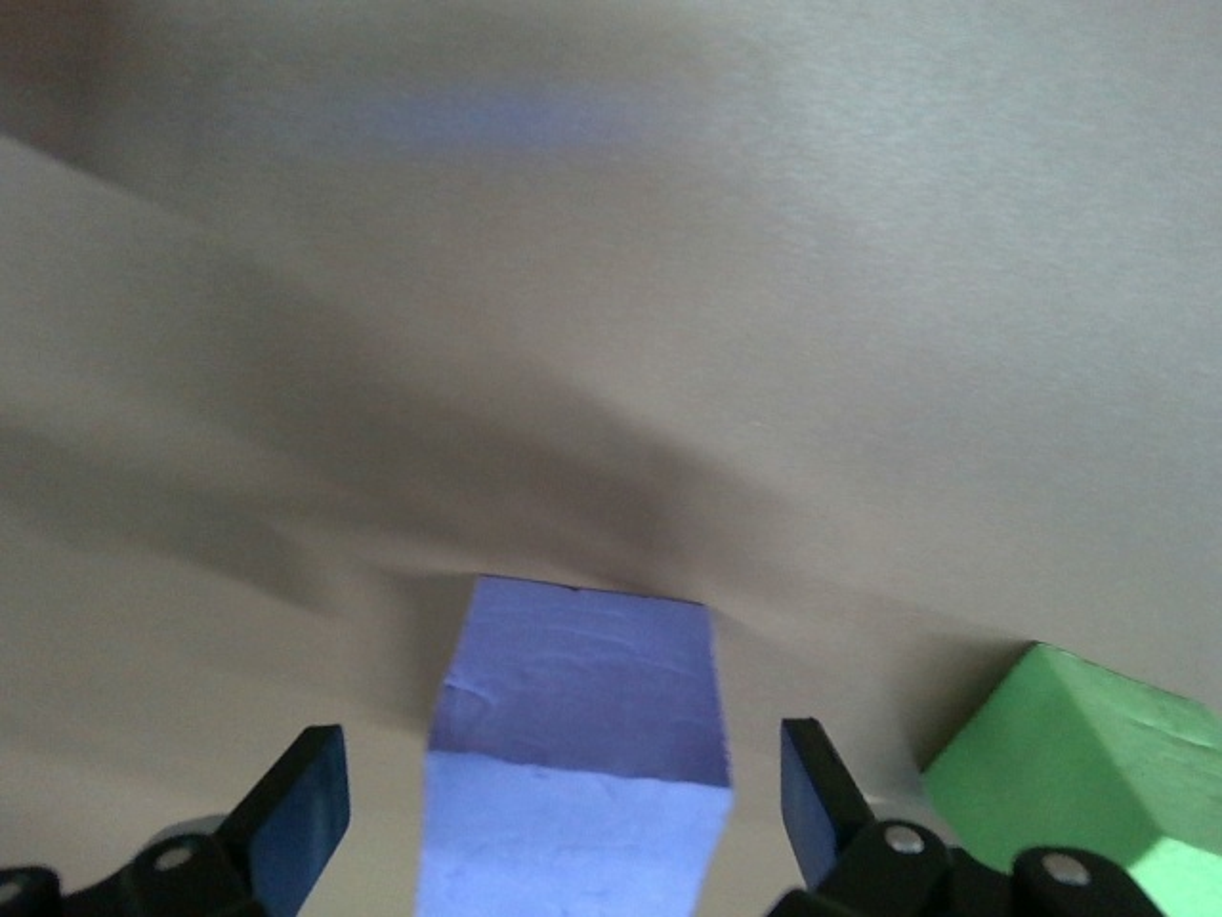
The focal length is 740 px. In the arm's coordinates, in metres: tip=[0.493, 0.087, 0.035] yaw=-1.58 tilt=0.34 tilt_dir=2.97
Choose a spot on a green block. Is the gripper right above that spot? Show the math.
Green block: at (1081, 765)
Where the gripper would land: (567, 730)
Gap right in the picture ~ 0.117 m
Gap up in the picture ~ -0.011 m
Picture right, in the arm's axes = (cos(yaw), sin(yaw)) = (cos(-1.58), sin(-1.58)) = (-0.009, -1.000)
Picture up, in the arm's axes = (-sin(yaw), cos(yaw)) = (1.000, -0.009)
Move = gap right * picture right + gap up * picture up = 0.117 * (-0.009, -1.000) + (-0.011) * (1.000, -0.009) = (-0.012, -0.117) m
Goal = tip + move = (0.493, 0.087) + (-0.012, -0.117) = (0.481, -0.030) m
Length of the move = sqrt((-0.012)**2 + (-0.117)**2) = 0.118 m
Lined up (within 0.02 m)? 0.118 >= 0.02, so no
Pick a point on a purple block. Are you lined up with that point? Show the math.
Purple block: at (573, 736)
Where the gripper would land: (567, 730)
Gap right in the picture ~ 0.003 m
Gap up in the picture ~ 0.013 m
Picture right, in the arm's axes = (cos(yaw), sin(yaw)) = (cos(-1.58), sin(-1.58)) = (-0.009, -1.000)
Picture up, in the arm's axes = (-sin(yaw), cos(yaw)) = (1.000, -0.009)
Move = gap right * picture right + gap up * picture up = 0.003 * (-0.009, -1.000) + 0.013 * (1.000, -0.009) = (0.013, -0.003) m
Goal = tip + move = (0.493, 0.087) + (0.013, -0.003) = (0.506, 0.084) m
Length of the move = sqrt(0.013**2 + (-0.003)**2) = 0.013 m
Lined up (within 0.02 m)? 0.013 < 0.02, so yes
